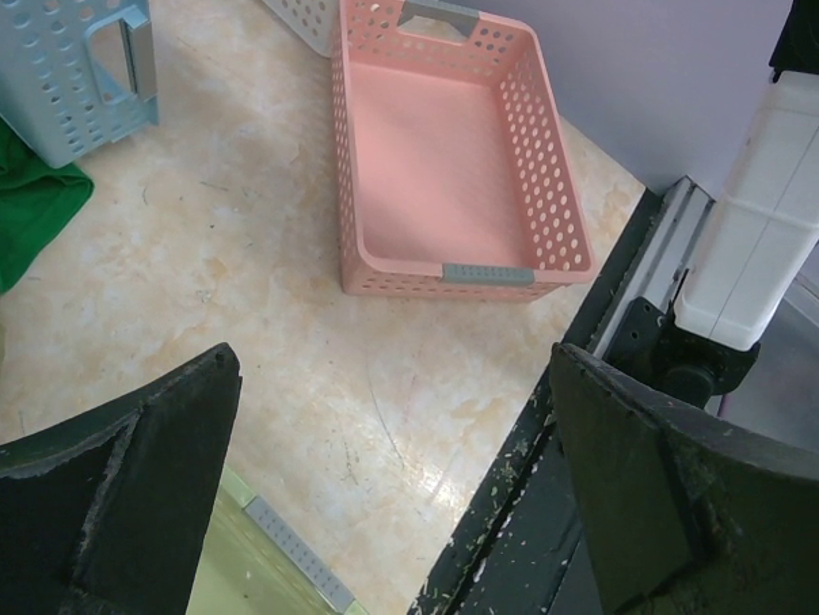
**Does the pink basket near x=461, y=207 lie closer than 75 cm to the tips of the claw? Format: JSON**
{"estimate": true}

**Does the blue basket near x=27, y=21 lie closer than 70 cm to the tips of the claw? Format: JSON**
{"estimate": true}

